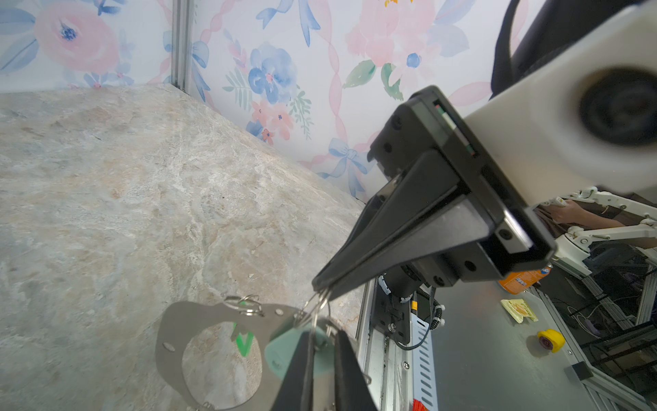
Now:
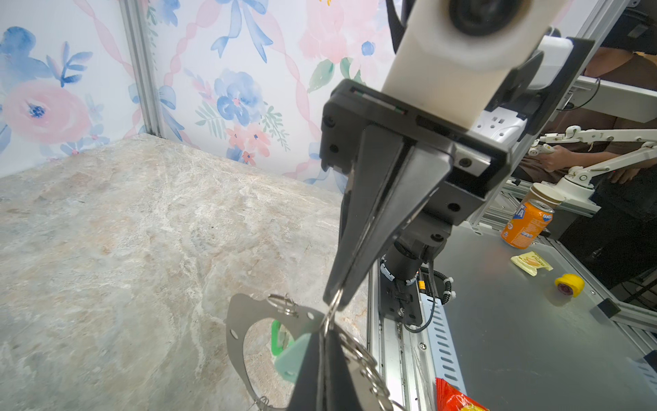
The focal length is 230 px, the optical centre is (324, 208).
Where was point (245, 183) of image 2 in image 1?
[261, 161]
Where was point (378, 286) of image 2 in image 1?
[373, 296]
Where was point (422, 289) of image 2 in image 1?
[414, 309]
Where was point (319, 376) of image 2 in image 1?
on the gripper
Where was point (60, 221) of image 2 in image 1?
[73, 153]
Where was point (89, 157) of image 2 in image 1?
[112, 94]
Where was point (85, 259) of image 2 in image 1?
[93, 197]
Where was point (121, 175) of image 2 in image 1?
[141, 121]
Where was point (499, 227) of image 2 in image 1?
hidden
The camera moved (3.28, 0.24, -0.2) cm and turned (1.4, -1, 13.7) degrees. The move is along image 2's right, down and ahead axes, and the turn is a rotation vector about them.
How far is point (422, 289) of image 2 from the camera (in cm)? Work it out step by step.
Match in image 1: (414, 309)
Lens distortion: small, but non-square pixels can throw off triangulation
Estimated depth ~ 43.2 cm
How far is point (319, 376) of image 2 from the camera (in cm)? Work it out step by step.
Match in image 1: it moves with the camera, so can't triangulate
Estimated depth ~ 6.9 cm
